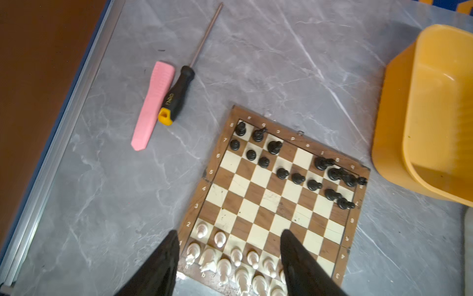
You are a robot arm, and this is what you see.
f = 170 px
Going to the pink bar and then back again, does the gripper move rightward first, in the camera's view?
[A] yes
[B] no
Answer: [B] no
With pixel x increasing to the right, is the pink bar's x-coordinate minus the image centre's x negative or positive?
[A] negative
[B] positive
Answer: [A] negative
